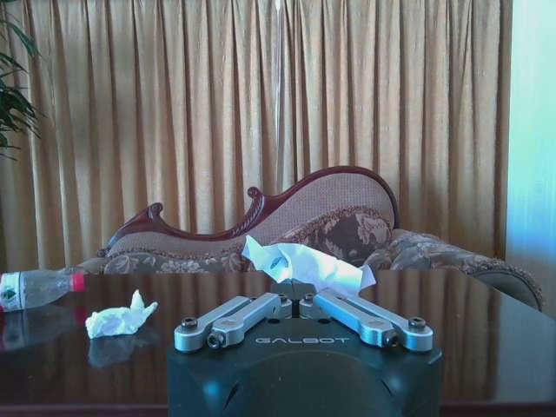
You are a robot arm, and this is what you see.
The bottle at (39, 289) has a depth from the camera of 55 centimetres.
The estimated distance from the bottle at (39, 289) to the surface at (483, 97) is 277 centimetres.
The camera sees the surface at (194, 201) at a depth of 245 centimetres.
